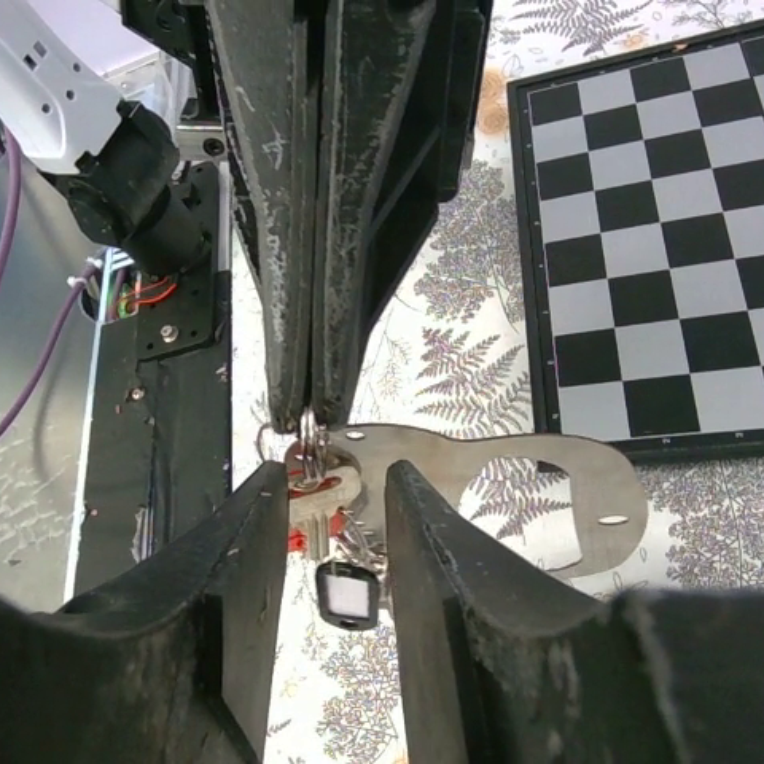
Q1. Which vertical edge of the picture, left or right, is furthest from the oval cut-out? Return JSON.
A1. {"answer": "left"}

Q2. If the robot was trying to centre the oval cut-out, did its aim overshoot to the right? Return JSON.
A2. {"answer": "no"}

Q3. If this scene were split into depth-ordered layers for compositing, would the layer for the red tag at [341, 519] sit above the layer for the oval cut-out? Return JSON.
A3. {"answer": "yes"}

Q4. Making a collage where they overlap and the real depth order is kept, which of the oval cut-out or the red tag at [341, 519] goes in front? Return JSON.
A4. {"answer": "the red tag"}

